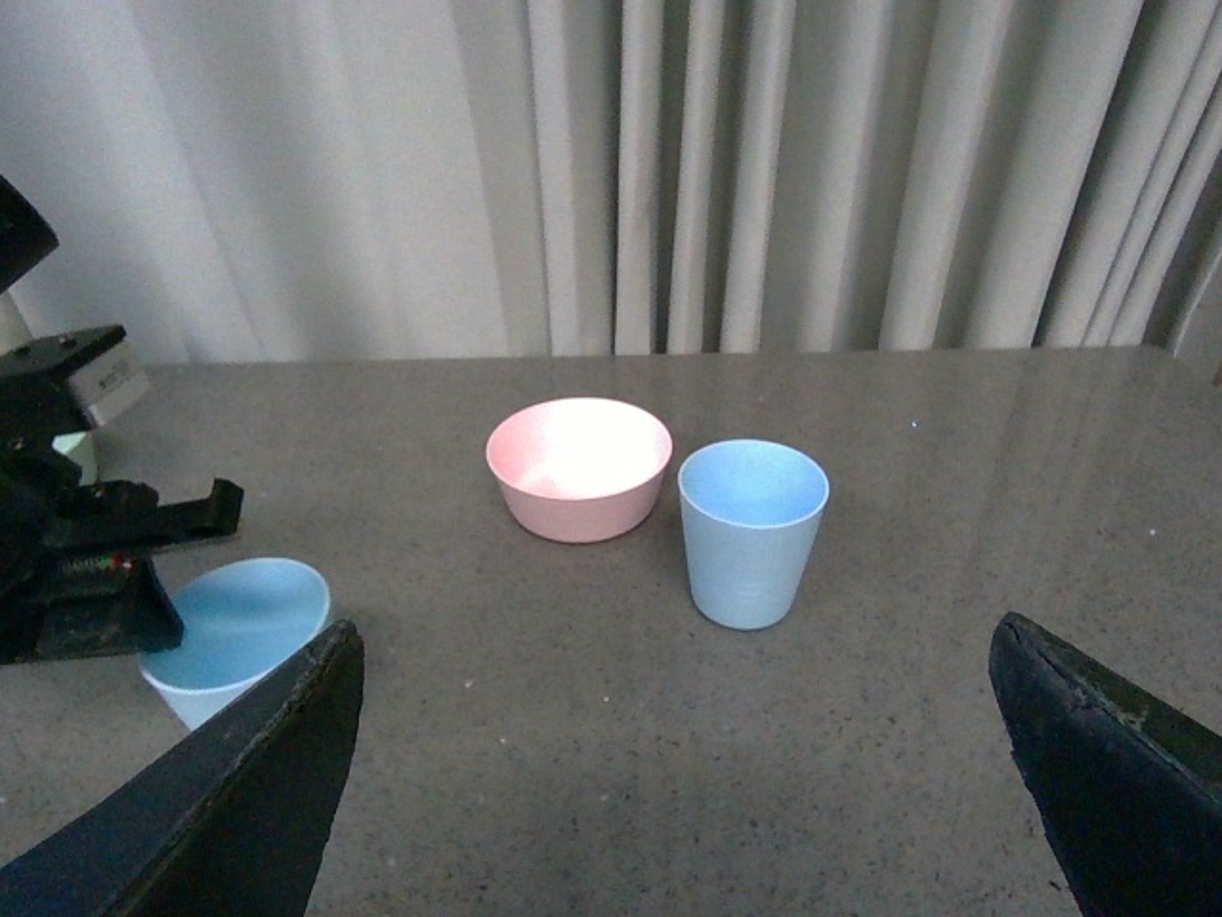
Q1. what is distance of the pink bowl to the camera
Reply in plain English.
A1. The distance from the camera to the pink bowl comes out to 553 millimetres.

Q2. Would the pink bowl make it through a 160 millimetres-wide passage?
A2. yes

